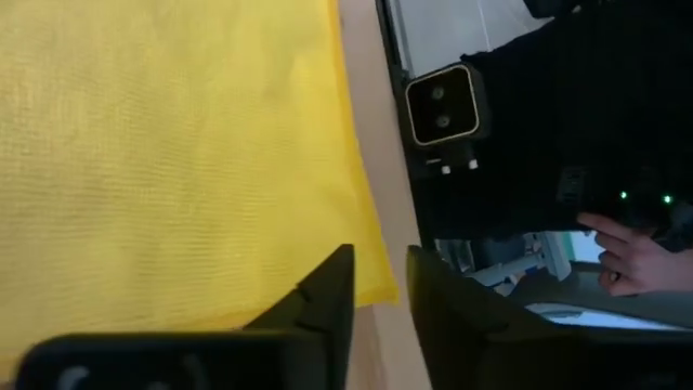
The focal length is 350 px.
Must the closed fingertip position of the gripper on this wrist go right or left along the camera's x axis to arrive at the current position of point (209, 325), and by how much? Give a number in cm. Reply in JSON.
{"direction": "left", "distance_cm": 5.8}

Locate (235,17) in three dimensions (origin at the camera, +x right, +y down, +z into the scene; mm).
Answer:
(-49, -77, 149)

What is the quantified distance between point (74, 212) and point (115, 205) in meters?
0.010

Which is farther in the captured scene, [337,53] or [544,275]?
[544,275]

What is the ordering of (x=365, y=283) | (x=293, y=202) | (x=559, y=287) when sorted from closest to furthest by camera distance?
1. (x=293, y=202)
2. (x=365, y=283)
3. (x=559, y=287)

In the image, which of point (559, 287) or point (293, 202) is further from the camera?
point (559, 287)

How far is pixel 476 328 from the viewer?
2.37 inches

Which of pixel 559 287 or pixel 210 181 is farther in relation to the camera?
pixel 559 287

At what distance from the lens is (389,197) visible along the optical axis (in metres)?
0.217

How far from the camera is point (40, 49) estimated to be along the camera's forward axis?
3.80 inches

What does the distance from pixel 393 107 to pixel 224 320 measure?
0.172m

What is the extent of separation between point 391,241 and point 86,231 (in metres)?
0.152

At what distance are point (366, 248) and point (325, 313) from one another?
0.128m

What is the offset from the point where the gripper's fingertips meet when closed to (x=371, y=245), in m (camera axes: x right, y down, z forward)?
(0.002, 0.007, 0.085)

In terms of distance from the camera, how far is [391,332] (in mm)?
198

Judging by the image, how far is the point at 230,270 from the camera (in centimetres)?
12.7

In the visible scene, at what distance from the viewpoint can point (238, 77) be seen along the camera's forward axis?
0.146 m

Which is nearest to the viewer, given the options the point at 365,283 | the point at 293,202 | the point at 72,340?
the point at 72,340

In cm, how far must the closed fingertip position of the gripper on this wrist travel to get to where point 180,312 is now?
6.7

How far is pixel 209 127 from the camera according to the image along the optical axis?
0.132 m

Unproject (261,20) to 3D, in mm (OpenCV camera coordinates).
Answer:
(-40, -82, 160)

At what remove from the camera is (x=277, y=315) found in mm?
63

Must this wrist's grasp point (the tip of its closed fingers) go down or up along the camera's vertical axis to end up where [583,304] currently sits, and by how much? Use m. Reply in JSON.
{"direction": "down", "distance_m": 0.291}

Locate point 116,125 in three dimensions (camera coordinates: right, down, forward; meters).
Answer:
(-0.072, -0.023, 0.108)

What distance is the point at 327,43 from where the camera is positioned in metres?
0.194

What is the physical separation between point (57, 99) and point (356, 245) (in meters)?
0.134

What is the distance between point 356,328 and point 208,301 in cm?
8.2
